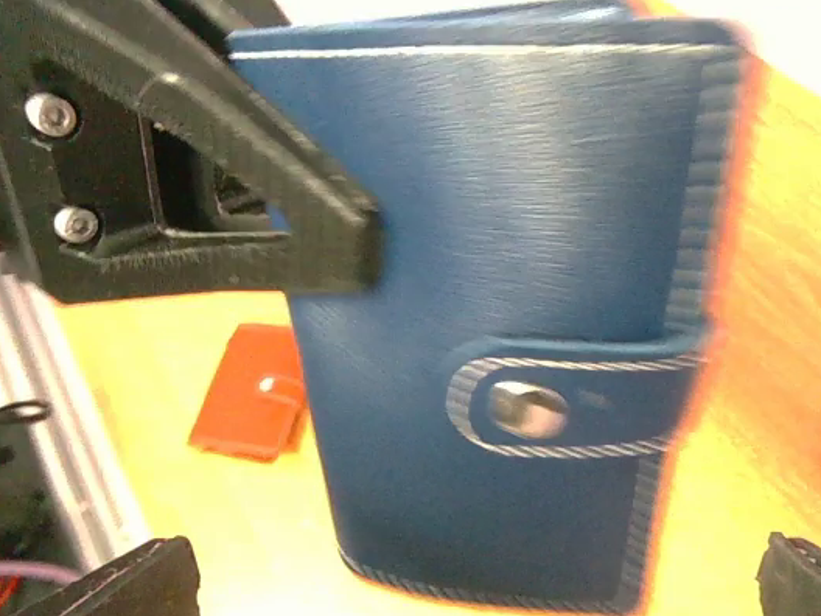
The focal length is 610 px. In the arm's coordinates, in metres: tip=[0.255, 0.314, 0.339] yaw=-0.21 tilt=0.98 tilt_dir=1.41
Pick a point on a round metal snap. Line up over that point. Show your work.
Round metal snap: at (524, 409)
Going straight down, the gripper lands at: (483, 588)
Error right in the picture ~ 0.008 m
Error up in the picture ~ 0.020 m
Picture right, in the arm's axes = (cos(yaw), sin(yaw)) = (cos(-0.21), sin(-0.21)) = (0.978, -0.208)
Picture up, in the arm's axes = (-sin(yaw), cos(yaw)) = (0.208, 0.978)
Move = error right * picture right + error up * picture up = 0.008 * (0.978, -0.208) + 0.020 * (0.208, 0.978) = (0.012, 0.018) m
Goal = tip + move = (0.255, 0.314) + (0.012, 0.018) = (0.267, 0.332) m
Length of the move = sqrt(0.012**2 + 0.018**2) = 0.022 m
Lined up before moving (within 0.02 m)? 0.022 >= 0.02, so no
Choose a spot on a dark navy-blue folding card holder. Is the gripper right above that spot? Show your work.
Dark navy-blue folding card holder: at (493, 265)
Going straight down, the gripper lands at: (483, 588)
Error right in the picture ~ 0.004 m
Error up in the picture ~ 0.036 m
Picture right, in the arm's axes = (cos(yaw), sin(yaw)) = (cos(-0.21), sin(-0.21)) = (0.978, -0.208)
Picture up, in the arm's axes = (-sin(yaw), cos(yaw)) = (0.208, 0.978)
Move = error right * picture right + error up * picture up = 0.004 * (0.978, -0.208) + 0.036 * (0.208, 0.978) = (0.011, 0.034) m
Goal = tip + move = (0.255, 0.314) + (0.011, 0.034) = (0.266, 0.348) m
Length of the move = sqrt(0.011**2 + 0.034**2) = 0.036 m
Lined up (within 0.02 m)? 0.036 >= 0.02, so no
